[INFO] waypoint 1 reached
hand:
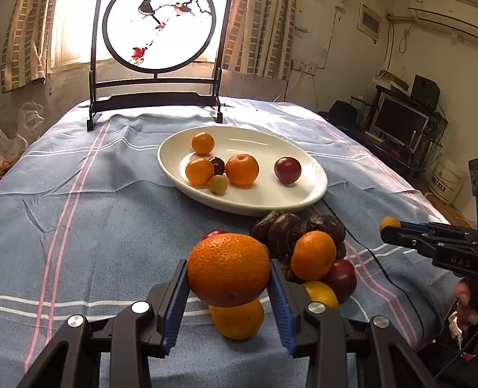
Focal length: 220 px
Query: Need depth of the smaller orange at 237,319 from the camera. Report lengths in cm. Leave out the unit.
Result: 13.1
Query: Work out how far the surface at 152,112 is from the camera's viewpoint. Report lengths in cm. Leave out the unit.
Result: 56.7
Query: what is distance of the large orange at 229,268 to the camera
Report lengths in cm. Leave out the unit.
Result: 9.7
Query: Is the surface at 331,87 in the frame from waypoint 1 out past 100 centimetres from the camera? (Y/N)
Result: Y
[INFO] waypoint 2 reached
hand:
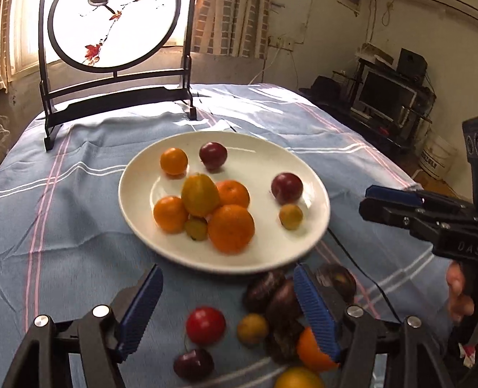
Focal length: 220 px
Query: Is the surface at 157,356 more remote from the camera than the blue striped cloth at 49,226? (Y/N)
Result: N
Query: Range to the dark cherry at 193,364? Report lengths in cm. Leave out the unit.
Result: 11.7
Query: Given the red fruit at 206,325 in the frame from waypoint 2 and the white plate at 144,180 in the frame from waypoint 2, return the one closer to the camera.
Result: red fruit
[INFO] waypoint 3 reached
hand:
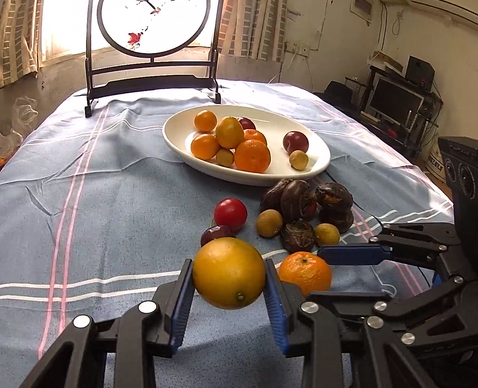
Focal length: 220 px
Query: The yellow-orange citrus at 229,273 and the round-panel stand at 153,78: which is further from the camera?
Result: round-panel stand
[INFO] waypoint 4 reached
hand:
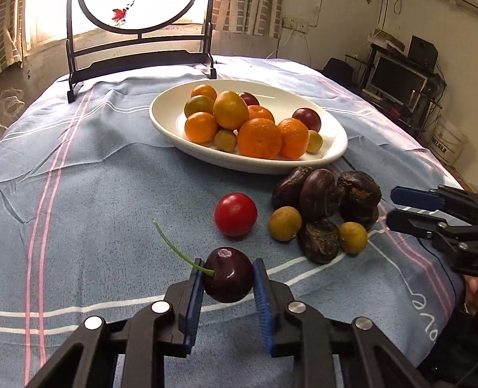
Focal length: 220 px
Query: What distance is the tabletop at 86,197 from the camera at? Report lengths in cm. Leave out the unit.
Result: 16.9
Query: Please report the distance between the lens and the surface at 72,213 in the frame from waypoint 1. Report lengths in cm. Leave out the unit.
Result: 21.3
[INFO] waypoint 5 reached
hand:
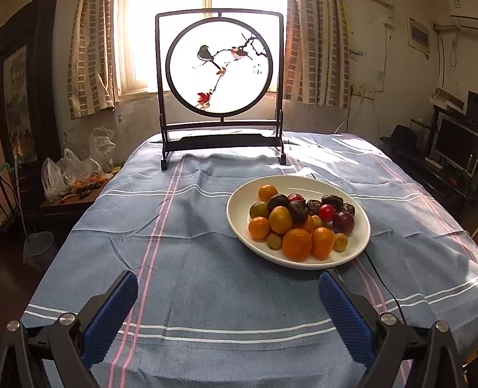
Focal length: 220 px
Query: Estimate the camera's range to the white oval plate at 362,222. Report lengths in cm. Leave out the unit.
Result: 35.6
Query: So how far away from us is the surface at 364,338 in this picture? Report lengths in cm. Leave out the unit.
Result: 5.9
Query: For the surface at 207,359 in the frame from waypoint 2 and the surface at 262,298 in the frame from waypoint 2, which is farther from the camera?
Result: surface at 262,298 in the frame from waypoint 2
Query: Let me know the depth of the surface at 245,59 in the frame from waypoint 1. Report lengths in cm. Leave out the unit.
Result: 101.9
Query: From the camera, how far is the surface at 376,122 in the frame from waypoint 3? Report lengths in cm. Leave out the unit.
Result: 111.6
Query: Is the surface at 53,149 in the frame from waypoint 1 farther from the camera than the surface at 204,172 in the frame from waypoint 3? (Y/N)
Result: Y
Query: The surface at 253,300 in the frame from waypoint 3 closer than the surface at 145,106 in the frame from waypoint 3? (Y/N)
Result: Y
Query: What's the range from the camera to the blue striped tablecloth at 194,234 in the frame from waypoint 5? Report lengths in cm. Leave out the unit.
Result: 36.5
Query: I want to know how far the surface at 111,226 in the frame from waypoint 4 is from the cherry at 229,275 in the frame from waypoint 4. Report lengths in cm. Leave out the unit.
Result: 11.0
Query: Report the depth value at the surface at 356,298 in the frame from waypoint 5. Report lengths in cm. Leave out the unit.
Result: 7.9
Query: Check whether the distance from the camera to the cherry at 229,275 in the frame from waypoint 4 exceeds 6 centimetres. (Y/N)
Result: Y
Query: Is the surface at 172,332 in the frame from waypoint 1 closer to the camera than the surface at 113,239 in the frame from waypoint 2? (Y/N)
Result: Y
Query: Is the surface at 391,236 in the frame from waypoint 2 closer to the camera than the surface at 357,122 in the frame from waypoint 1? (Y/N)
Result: Y
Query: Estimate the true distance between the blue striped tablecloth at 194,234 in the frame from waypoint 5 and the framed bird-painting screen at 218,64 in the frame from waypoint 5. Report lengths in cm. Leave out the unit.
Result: 46.4
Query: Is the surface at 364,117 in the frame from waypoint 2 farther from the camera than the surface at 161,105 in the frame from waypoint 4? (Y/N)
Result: Y
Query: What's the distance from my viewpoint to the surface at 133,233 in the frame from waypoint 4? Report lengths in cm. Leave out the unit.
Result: 15.2
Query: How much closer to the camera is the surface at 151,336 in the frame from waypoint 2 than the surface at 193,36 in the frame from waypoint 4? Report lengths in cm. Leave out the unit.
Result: 31.0
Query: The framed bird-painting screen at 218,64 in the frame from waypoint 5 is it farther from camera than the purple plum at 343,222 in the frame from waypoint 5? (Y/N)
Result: Y
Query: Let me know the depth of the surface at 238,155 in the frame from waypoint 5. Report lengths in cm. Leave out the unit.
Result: 67.4
